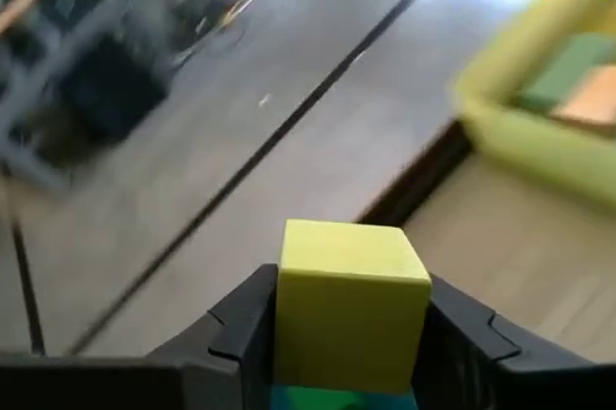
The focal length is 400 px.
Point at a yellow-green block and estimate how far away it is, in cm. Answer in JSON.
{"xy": [353, 291], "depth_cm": 7.7}
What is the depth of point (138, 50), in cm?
261.6
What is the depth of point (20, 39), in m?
2.156
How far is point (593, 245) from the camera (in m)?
0.219
